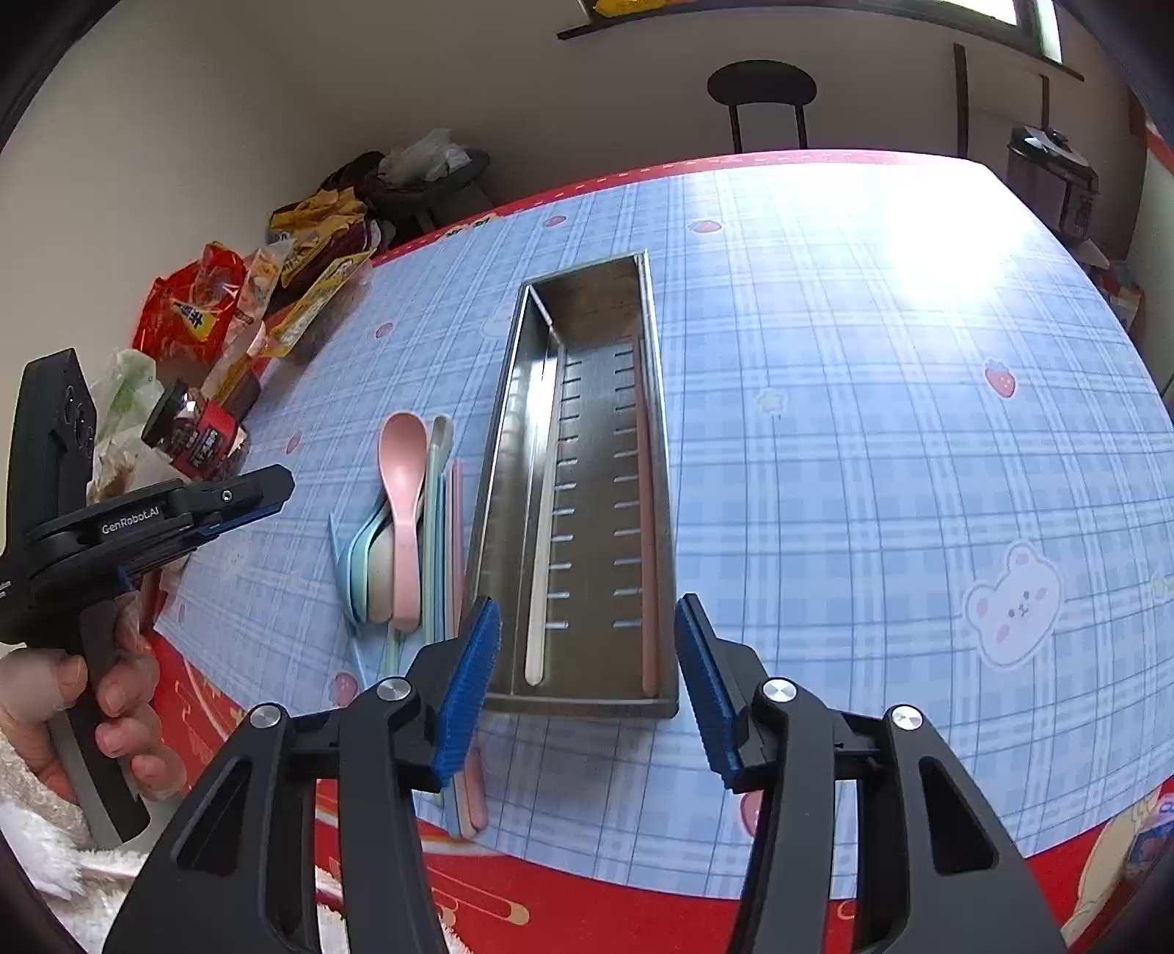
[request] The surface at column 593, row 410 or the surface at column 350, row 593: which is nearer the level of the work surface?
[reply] the surface at column 593, row 410
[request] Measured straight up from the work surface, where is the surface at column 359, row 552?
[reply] approximately 0.028 m
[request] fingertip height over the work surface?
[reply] approximately 0.083 m
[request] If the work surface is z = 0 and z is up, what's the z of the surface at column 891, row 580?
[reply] approximately 0.000 m
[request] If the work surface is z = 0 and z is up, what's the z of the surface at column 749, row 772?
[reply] approximately 0.125 m
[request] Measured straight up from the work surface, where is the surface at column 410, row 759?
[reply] approximately 0.145 m
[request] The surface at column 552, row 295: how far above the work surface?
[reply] approximately 0.025 m
